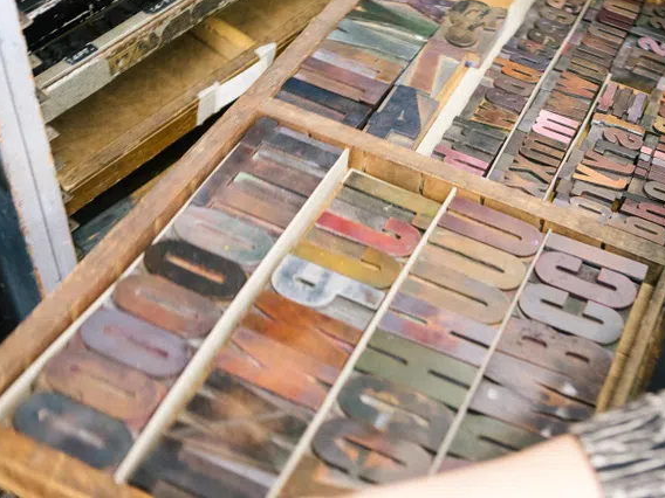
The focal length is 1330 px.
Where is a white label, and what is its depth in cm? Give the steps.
Pixel: (233, 85)
Edge pixels: (196, 117), (275, 49)
Size in the image = sqrt((275 - 196)^2 + (117 - 49)^2) = 104 px
Actual size ≈ 8.2 cm
Distance from the camera = focal length * actual size / size in the image = 1330 * 8.2 / 104 = 104.9 cm
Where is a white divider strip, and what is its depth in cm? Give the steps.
Pixel: (231, 322)
Edge pixels: (116, 481), (348, 151)
Size in the image = sqrt((348 - 116)^2 + (481 - 151)^2) = 403 px
Actual size ≈ 24.5 cm
Distance from the camera = focal length * actual size / size in the image = 1330 * 24.5 / 403 = 80.9 cm
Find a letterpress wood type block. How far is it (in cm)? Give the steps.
Pixel: (417, 368)
Edge pixels: (365, 348), (468, 387)
Size in the image = sqrt((468 - 365)^2 + (387 - 348)^2) = 110 px
Actual size ≈ 6.7 cm
Distance from the camera = focal length * actual size / size in the image = 1330 * 6.7 / 110 = 81.0 cm
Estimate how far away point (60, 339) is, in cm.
79.2
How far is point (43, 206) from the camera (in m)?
0.939
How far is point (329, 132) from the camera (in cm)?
91.0
